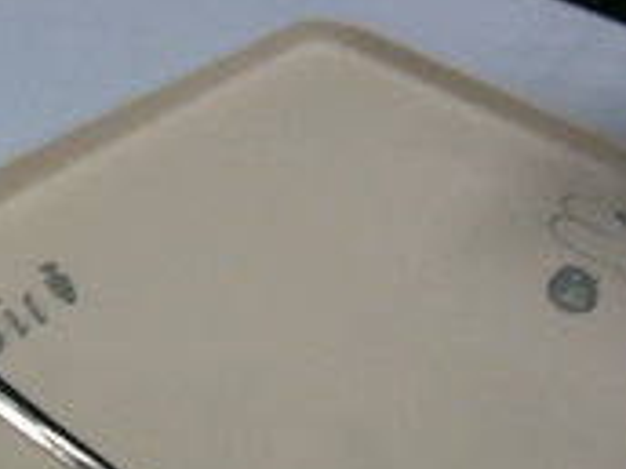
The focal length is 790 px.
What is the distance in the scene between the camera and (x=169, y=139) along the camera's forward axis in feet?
1.068

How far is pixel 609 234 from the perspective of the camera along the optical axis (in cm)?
35.8

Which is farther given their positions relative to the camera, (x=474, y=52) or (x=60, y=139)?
(x=474, y=52)

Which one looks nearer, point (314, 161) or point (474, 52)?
point (314, 161)

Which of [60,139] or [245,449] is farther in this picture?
[60,139]

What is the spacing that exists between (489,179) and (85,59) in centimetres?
19.1

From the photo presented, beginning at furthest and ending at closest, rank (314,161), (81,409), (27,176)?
(314,161), (27,176), (81,409)

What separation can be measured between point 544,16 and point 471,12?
0.057 meters

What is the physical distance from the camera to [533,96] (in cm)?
45.8

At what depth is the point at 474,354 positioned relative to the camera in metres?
0.274

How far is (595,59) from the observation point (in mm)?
523

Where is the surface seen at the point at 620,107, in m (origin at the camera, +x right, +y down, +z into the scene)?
(0.165, -0.068, 0.477)

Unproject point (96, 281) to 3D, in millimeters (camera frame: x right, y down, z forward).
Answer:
(-70, 15, 249)

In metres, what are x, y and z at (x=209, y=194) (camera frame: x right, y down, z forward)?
(-0.041, -0.015, 0.305)

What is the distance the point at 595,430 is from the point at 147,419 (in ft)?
0.466

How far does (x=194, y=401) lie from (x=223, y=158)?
13.1 cm

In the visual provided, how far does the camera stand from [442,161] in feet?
1.223

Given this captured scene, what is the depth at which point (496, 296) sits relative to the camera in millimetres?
303

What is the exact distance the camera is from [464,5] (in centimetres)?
54.2

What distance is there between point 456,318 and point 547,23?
327 millimetres

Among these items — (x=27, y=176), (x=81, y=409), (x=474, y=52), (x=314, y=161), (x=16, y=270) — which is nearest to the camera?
(x=81, y=409)

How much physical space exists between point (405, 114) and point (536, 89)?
10.4 centimetres

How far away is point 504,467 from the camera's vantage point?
0.237 m
